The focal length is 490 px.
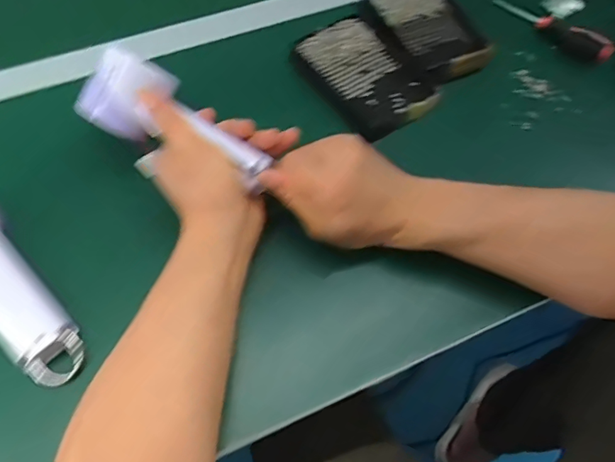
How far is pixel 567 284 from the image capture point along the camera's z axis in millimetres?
391

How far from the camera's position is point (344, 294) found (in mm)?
454

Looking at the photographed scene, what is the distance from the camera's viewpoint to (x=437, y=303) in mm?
441

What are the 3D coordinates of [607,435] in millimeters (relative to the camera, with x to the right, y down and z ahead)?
(528, 361, 881)

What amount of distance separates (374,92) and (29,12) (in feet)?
2.463

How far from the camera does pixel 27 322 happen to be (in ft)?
1.186

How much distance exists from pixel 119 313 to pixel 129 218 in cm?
10.3

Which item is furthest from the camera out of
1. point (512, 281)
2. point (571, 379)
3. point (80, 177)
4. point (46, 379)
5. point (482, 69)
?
point (571, 379)

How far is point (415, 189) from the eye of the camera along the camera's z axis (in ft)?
1.276

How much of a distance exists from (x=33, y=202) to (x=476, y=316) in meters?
0.436

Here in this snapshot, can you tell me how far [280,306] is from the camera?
1.513 feet

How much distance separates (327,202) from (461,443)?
0.826m

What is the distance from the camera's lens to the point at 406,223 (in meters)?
0.391

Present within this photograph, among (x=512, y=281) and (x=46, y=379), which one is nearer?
(x=46, y=379)

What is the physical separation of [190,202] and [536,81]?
0.397 metres

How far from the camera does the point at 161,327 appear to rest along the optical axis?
0.325 m

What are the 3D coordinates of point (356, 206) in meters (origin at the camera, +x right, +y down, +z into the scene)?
(0.037, -0.019, 0.372)

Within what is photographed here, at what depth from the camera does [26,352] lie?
351mm

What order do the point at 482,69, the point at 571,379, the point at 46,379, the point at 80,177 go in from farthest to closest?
the point at 571,379, the point at 482,69, the point at 80,177, the point at 46,379

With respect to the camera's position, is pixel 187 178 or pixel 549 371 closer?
pixel 187 178

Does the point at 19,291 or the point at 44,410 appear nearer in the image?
the point at 19,291

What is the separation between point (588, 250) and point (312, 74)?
0.303 m

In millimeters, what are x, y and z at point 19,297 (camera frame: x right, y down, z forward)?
(-222, 51, 367)
